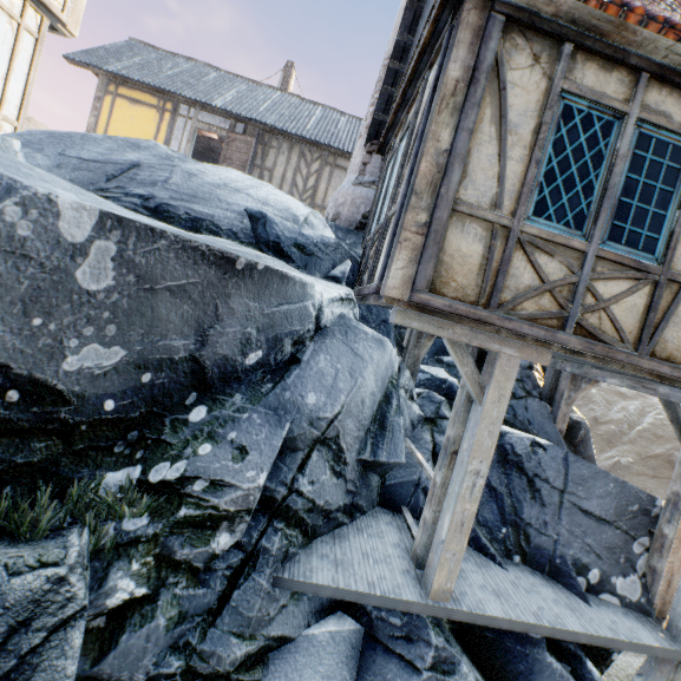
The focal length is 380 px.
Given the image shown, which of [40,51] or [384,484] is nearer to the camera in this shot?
[384,484]

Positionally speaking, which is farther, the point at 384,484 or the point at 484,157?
the point at 384,484

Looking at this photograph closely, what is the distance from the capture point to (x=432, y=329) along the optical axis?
153 inches

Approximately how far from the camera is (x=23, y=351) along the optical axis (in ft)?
8.29

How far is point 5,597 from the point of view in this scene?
2263mm

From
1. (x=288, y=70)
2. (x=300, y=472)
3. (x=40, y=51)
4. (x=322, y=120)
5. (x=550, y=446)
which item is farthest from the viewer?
(x=288, y=70)

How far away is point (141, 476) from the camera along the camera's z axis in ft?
10.9

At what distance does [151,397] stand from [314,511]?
7.37ft

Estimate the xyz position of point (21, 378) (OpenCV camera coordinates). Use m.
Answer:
(-2.10, 0.24, 2.59)

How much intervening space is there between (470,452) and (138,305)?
349 cm

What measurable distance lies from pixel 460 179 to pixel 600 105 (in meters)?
1.64

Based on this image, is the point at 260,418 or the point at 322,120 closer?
the point at 260,418

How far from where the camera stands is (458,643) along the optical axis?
15.8 feet

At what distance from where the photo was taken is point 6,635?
7.47 feet

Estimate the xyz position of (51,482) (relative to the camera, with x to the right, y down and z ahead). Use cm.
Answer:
(-213, 104, 291)

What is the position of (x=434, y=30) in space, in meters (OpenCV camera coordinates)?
(1.05, -3.44, 4.02)

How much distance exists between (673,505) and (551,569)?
1829 millimetres

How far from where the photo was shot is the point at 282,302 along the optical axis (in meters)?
4.04

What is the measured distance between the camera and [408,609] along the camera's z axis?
4.13 meters

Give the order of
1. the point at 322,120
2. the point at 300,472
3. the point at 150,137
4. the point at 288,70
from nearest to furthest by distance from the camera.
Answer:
the point at 300,472 → the point at 150,137 → the point at 322,120 → the point at 288,70

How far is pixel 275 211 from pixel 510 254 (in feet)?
12.1

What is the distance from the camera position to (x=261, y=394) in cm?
402

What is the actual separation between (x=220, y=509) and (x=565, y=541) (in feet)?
16.3
